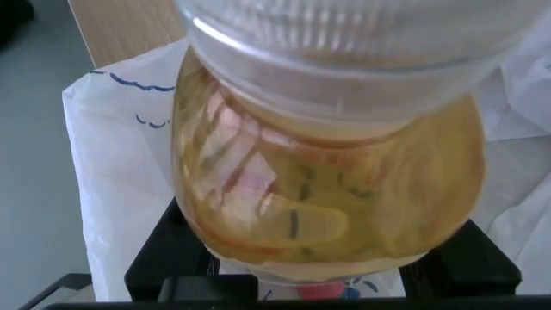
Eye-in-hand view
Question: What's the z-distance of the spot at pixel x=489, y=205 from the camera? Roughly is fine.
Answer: 18cm

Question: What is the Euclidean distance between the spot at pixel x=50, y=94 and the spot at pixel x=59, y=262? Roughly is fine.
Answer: 71cm

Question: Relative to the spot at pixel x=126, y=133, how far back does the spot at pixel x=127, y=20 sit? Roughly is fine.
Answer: 17cm

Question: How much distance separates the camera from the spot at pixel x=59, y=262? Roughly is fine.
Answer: 90cm

